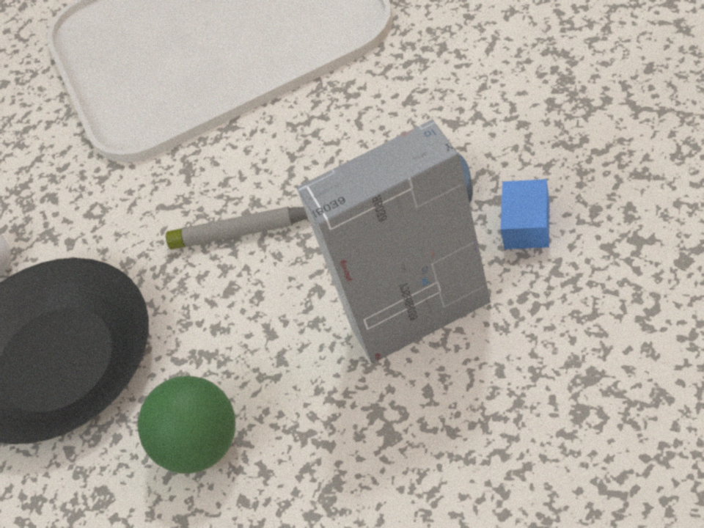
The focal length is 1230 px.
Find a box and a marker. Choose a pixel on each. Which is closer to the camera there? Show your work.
Box: pixel (399, 239), depth ≈ 78.9 cm
Marker: pixel (234, 226), depth ≈ 96.1 cm
Depths: 78.9 < 96.1
Closer: box
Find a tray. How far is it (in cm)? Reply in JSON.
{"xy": [197, 61], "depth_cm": 109.6}
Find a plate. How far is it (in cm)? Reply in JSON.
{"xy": [66, 345], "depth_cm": 94.0}
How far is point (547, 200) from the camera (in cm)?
90.6
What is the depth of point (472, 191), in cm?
94.6
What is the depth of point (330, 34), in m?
1.080
